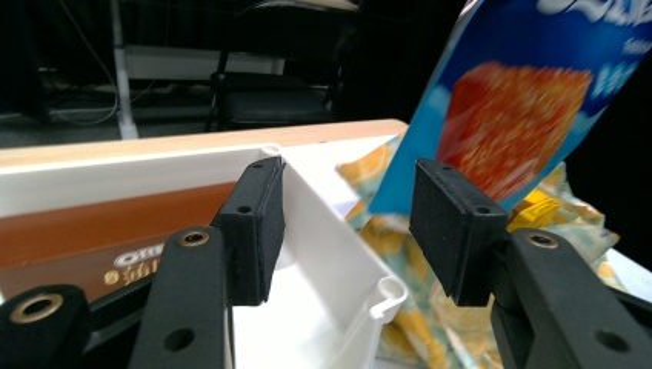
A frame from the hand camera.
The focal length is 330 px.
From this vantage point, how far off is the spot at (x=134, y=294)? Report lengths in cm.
Depth: 6.9 cm.
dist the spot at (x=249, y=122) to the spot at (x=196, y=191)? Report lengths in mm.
I get 839 mm.
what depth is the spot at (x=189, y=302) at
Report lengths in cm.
The camera is 5.5 cm from the spot at (x=189, y=302).
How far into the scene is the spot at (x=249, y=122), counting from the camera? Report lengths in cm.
Roughly 108.1 cm from the viewpoint.
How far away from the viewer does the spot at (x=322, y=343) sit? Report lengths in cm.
25.3 cm.
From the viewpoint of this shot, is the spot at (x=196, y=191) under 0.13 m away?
no
